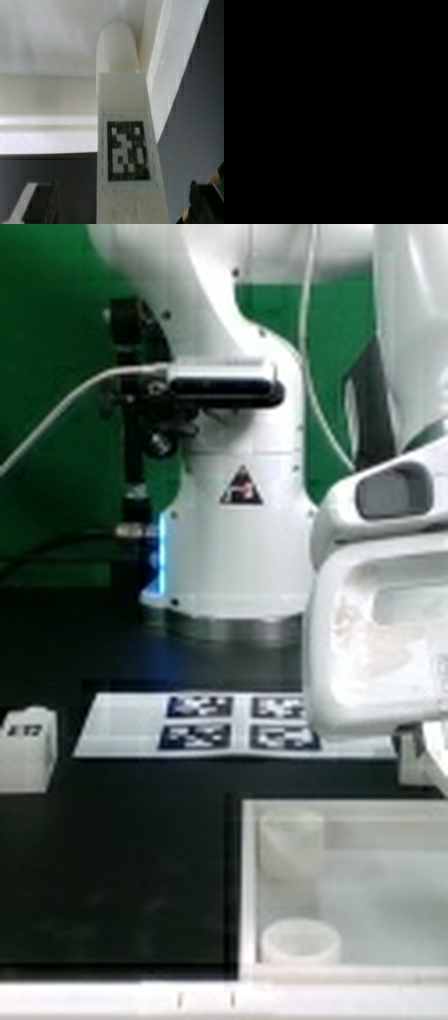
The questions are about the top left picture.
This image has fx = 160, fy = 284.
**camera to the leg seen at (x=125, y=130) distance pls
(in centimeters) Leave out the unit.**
9

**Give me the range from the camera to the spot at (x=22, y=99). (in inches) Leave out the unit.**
5

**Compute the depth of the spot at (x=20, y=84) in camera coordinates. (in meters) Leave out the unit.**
0.13

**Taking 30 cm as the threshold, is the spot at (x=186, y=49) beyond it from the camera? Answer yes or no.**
No

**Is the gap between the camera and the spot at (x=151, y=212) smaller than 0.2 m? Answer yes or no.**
Yes

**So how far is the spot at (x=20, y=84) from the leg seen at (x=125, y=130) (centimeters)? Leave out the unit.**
10

